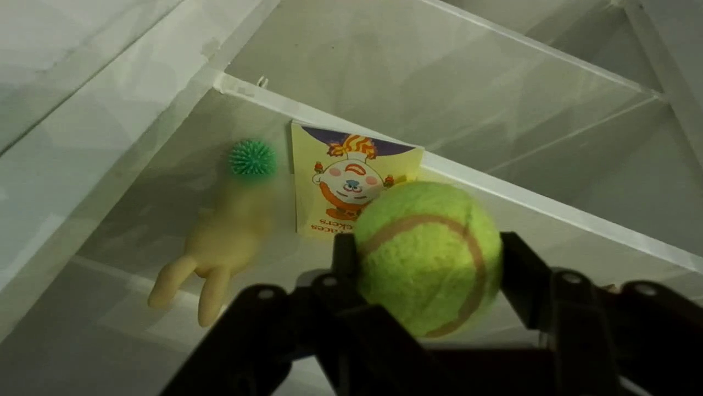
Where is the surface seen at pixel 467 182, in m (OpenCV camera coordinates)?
(0.090, -0.014, 0.322)

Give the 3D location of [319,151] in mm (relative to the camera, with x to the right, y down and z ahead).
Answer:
(-28, -39, 321)

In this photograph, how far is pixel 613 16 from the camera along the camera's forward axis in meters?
0.690

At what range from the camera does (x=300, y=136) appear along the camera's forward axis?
31.3cm

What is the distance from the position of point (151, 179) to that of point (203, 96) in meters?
0.139

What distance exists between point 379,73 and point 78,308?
538mm

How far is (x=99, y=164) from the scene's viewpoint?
8.08 inches

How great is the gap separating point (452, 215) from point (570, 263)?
0.910 ft

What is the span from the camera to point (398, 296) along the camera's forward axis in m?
0.138

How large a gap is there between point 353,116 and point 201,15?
13.76 inches

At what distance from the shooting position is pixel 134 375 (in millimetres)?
550

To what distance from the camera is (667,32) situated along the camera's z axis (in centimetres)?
53.0

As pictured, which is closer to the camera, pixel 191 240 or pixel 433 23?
pixel 191 240

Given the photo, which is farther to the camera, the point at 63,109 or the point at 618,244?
the point at 618,244

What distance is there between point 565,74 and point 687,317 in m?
0.486

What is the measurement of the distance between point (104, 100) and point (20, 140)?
1.84 inches

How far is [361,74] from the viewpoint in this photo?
1.892 ft

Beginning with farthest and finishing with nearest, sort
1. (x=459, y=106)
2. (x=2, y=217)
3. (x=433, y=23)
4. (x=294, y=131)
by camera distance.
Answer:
(x=459, y=106)
(x=433, y=23)
(x=294, y=131)
(x=2, y=217)

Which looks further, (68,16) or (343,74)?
(343,74)

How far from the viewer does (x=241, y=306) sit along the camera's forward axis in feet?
0.358

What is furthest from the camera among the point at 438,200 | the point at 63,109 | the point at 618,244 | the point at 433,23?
the point at 433,23

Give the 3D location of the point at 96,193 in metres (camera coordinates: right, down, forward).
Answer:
(-0.128, -0.003, 0.202)

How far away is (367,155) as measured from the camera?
315 millimetres
